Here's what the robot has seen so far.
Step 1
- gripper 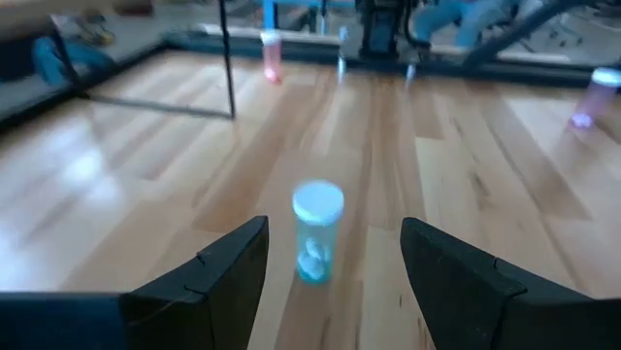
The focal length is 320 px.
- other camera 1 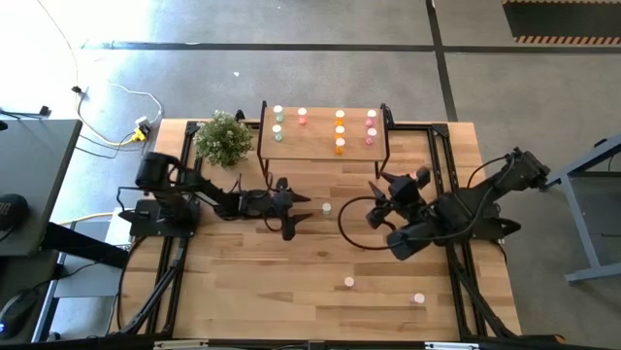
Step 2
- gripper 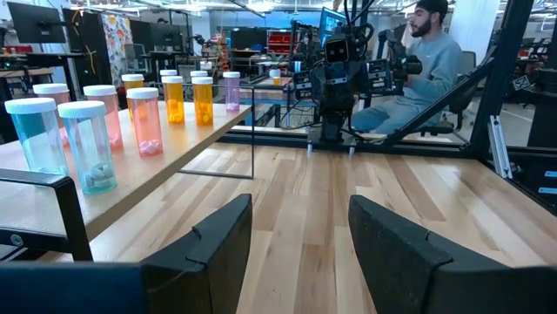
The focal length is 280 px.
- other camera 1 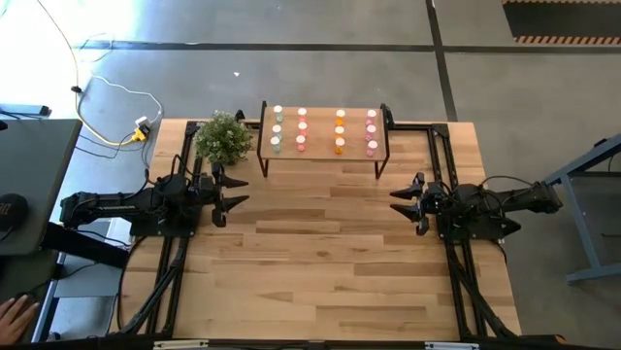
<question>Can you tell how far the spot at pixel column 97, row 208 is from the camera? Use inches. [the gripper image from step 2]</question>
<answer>Roughly 7.1 in.</answer>
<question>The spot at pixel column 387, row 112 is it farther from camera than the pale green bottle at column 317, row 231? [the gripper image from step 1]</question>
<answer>Yes.</answer>
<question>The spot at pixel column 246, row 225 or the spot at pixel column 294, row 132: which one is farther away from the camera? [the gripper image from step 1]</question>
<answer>The spot at pixel column 294, row 132.</answer>
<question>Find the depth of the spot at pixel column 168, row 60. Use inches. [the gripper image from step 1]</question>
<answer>Roughly 20.2 in.</answer>
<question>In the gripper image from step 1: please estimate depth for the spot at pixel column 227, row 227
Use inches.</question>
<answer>Roughly 9.1 in.</answer>
